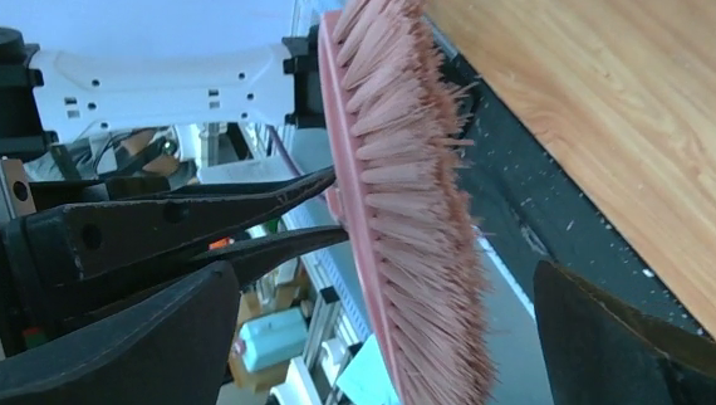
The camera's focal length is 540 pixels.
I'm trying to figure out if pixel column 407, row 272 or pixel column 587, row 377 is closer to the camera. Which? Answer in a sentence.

Comparing pixel column 407, row 272 and pixel column 587, row 377, the smaller distance from the camera belongs to pixel column 587, row 377.

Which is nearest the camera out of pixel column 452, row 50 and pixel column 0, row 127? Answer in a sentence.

Of the two, pixel column 452, row 50 and pixel column 0, row 127, the one nearest the camera is pixel column 0, row 127.

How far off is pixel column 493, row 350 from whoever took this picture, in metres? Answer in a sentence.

The picture puts pixel column 493, row 350 at a depth of 0.539 meters.

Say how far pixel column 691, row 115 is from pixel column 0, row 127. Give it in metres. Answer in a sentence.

The vector from pixel column 691, row 115 to pixel column 0, row 127 has a length of 0.472 meters.

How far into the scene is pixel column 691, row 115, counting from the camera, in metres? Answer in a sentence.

From the viewpoint of this photo, pixel column 691, row 115 is 0.312 meters away.

